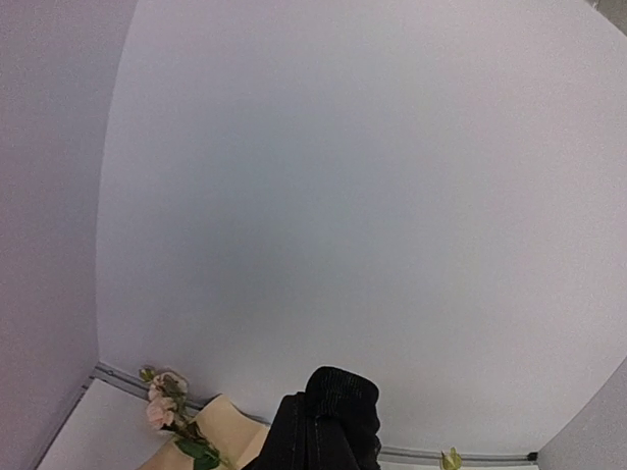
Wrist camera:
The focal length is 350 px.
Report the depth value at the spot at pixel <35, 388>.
38.4 centimeters

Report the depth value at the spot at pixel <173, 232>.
48.1 centimeters

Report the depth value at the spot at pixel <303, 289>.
51.0 centimeters

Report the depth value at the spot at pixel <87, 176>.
41.7 centimeters

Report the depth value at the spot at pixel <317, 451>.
6.4 centimeters

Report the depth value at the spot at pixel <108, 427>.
48.4 centimeters

